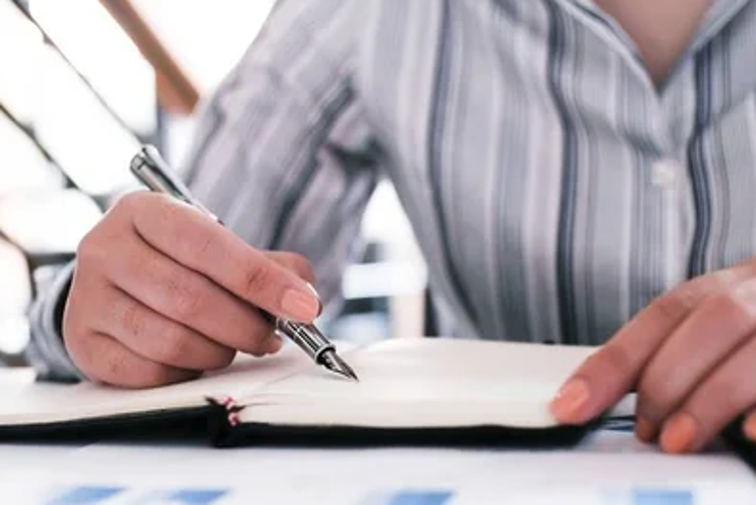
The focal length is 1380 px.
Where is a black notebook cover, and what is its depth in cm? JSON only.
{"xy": [269, 432], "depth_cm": 46.3}
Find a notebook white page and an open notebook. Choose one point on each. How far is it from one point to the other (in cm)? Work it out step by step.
Notebook white page: at (423, 386), depth ≈ 49.3 cm
Open notebook: at (317, 398), depth ≈ 46.5 cm
Gap in the image plane ≈ 3.6 cm
Depth gap = 49.3 - 46.5 = 2.8 cm
Distance = sqrt(gap in the image plane^2 + depth gap^2) = sqrt(3.6^2 + 2.8^2) = 4.6 cm
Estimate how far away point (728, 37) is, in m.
0.687
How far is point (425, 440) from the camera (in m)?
0.452
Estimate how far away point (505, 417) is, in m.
0.444
